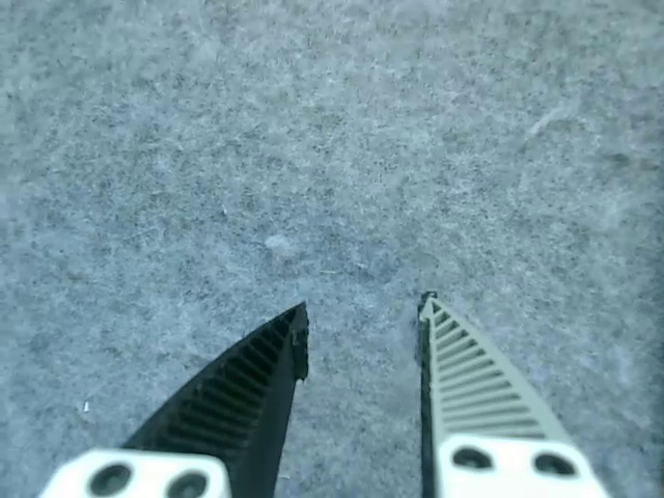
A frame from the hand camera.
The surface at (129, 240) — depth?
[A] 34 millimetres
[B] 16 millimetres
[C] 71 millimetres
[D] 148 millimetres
[D] 148 millimetres
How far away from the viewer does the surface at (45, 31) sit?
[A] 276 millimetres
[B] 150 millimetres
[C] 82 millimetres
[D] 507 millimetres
[B] 150 millimetres
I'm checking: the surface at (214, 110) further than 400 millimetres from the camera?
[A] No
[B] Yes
[A] No
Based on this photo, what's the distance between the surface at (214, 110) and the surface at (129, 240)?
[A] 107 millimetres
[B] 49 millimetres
[B] 49 millimetres
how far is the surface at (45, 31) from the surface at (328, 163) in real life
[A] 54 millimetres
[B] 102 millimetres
[B] 102 millimetres
